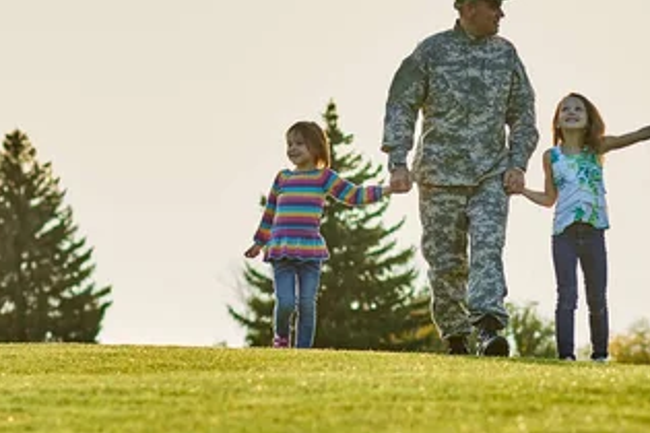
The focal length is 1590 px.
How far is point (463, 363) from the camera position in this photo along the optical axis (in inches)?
504

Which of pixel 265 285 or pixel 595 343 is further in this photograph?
pixel 265 285

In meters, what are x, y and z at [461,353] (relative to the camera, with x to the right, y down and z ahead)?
(1.30, 1.31, 15.21)

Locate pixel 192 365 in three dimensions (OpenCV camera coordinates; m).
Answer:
(-1.13, 1.28, 13.67)

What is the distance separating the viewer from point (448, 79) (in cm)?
1521

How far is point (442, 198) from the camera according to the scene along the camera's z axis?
15054mm

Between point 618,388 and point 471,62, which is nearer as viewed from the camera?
point 618,388

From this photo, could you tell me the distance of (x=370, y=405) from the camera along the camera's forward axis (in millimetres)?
9130

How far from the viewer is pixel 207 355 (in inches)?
577

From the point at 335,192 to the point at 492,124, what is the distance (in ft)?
5.80

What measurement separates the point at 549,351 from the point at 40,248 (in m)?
22.8

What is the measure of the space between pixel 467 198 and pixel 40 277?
167 ft

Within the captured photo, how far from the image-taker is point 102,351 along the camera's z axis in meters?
15.5

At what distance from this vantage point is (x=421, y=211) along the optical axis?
15.3 metres

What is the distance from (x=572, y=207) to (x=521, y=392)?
5.13 metres

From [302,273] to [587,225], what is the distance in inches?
115

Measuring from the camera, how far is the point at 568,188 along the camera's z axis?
14.7m

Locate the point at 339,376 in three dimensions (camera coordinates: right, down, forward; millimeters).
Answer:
(102, 1125, 11218)

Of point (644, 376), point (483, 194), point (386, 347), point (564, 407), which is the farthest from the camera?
point (386, 347)

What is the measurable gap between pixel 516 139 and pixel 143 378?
519 cm

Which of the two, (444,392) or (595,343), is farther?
(595,343)

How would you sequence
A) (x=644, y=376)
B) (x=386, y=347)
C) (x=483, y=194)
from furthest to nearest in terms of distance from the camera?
(x=386, y=347), (x=483, y=194), (x=644, y=376)

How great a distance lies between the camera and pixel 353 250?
57.9 metres
